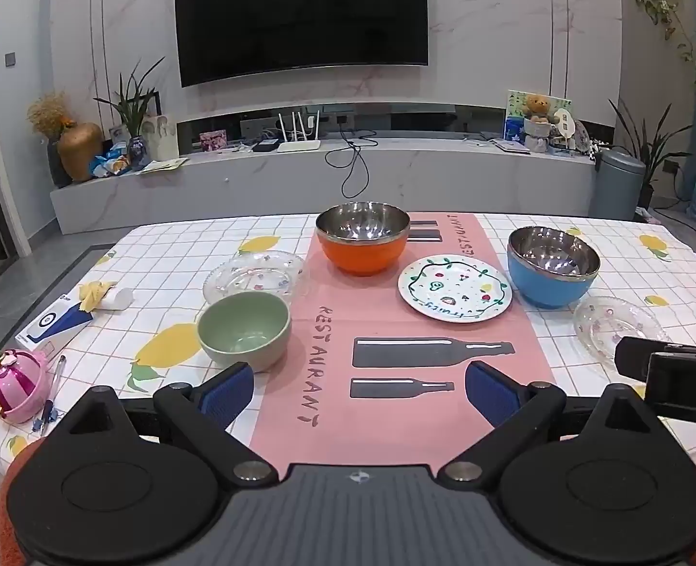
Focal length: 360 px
Operator: How long would a straight line from the painted plate at [455, 287] to point [567, 357] be?
Robot: 0.164 metres.
Operator: What is the distance between the camera and the painted plate at [455, 287]?
Robot: 0.434 metres.
Operator: Could you estimate how far point [354, 115] is from the camera?
Robot: 1.602 metres.
Operator: Give me the depth of point [534, 219].
Robot: 0.614 metres.
Operator: Is point [628, 254] nearer the camera than point [567, 357] is?
Robot: No.
